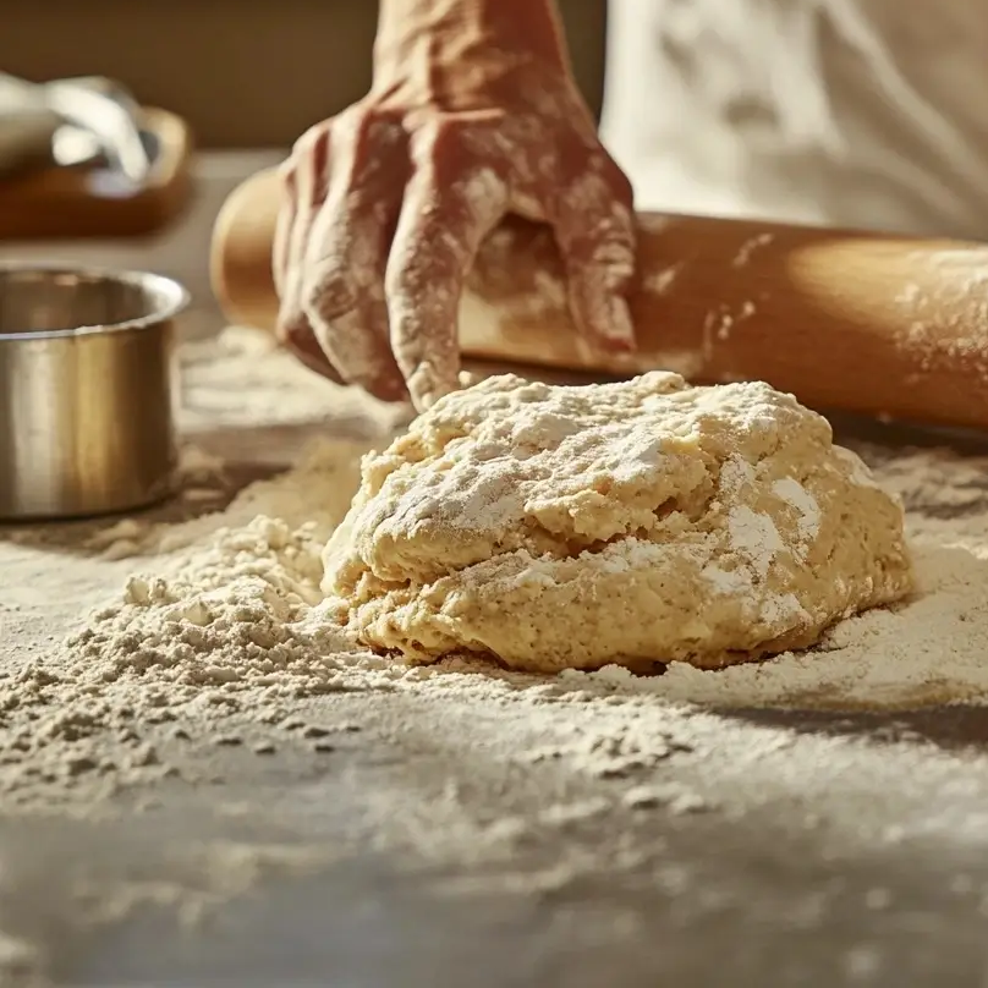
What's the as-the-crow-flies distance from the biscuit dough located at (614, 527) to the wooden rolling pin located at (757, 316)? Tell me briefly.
Roughly 24.2 centimetres in a straight line.
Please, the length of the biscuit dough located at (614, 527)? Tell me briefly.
It measures roughly 18.5 centimetres.
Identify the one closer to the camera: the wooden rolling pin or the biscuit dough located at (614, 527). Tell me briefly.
The biscuit dough is nearer.
